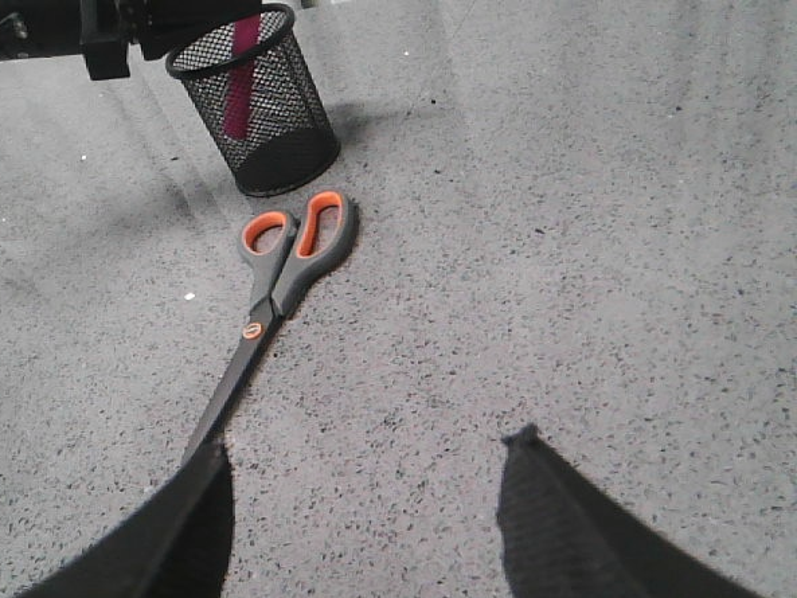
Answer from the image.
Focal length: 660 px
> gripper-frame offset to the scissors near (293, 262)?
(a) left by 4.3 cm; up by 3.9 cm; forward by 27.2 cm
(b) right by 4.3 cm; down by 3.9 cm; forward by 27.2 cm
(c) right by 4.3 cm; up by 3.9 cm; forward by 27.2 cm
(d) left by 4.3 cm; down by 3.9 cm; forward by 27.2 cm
(d)
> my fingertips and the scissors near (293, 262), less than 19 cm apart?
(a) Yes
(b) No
(b)
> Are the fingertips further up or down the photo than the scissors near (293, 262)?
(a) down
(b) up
(a)
